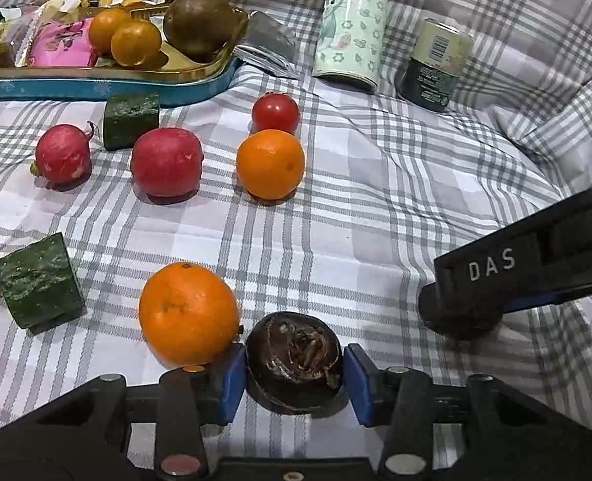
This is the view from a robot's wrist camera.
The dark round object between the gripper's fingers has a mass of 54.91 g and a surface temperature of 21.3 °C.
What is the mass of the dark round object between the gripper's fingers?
Its mass is 54.91 g.
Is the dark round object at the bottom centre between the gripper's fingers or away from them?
It is between the gripper's two fingers.
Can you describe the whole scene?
A black gripper with blue parts on its fingers reaches over a table covered in checked fabric, with a dark round object between its fingers. Orange and red round items and dark green chunks are spread out nearby. A tray of assorted items and two cylindrical containers are at the back.
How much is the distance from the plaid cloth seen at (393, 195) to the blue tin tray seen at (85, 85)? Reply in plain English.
Estimated: 9.7 in.
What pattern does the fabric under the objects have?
A grey and white plaid
